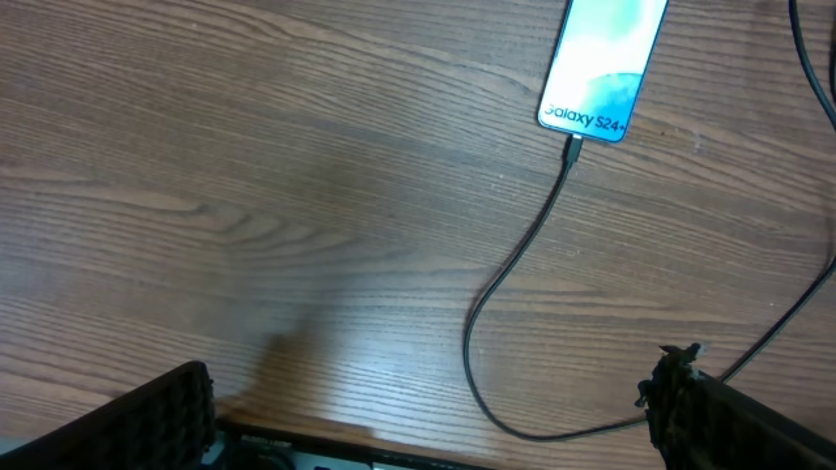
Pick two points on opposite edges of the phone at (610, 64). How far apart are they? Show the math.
Physical size: about 7.3 cm
Opposite edges: (557, 49), (642, 74)
Size in the image = sqrt((642 - 557)^2 + (74 - 49)^2) = 89 px
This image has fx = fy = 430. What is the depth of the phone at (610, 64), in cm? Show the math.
Distance = focal length * physical size / size in the image = 430 * 7.3 / 89 = 35.3 cm
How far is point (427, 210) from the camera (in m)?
0.367
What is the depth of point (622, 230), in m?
0.376
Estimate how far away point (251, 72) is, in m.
0.338
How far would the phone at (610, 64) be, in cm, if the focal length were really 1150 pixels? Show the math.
Distance = focal length * physical size / size in the image = 1150 * 7.3 / 89 = 94.3 cm
